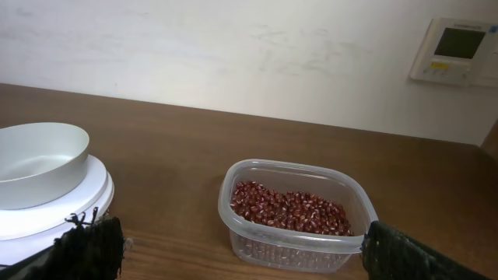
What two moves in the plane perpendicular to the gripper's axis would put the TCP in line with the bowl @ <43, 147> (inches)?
The in-plane displacement from the gripper axis to the bowl @ <43, 147> amounts to 10.3 in left and 2.8 in down.
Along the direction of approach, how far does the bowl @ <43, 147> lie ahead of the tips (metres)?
Depth-wise, along the approach, the bowl @ <43, 147> lies in front of the fingers by 0.215 m.
